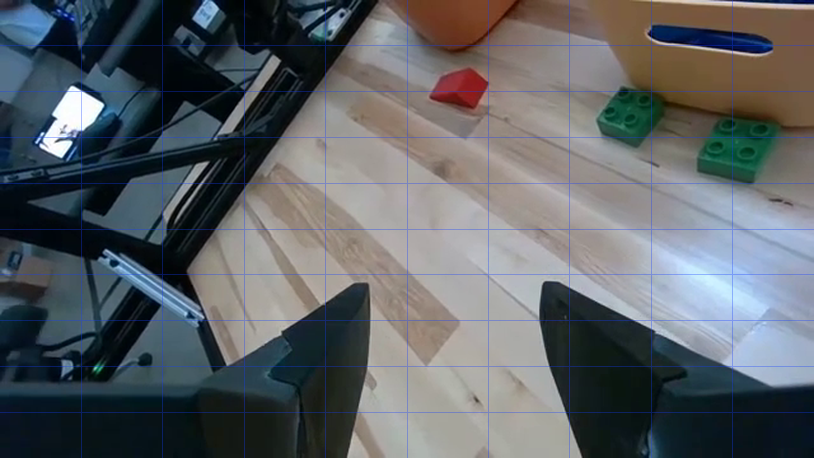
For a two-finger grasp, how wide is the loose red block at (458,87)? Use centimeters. 3.5 cm
